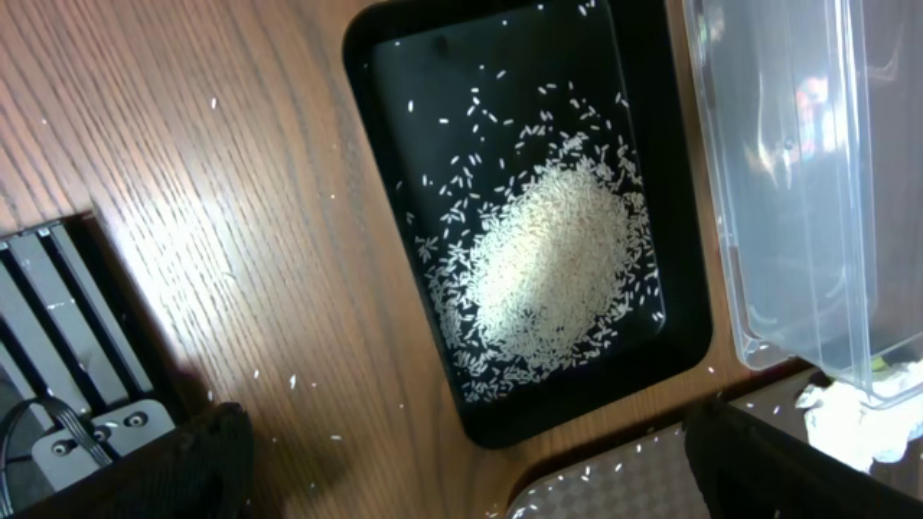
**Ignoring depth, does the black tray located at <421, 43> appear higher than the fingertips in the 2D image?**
yes

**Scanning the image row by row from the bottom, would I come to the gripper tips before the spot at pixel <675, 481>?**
no

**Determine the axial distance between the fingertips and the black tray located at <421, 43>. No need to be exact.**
approximately 24 cm

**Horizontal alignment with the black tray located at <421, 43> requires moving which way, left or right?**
left

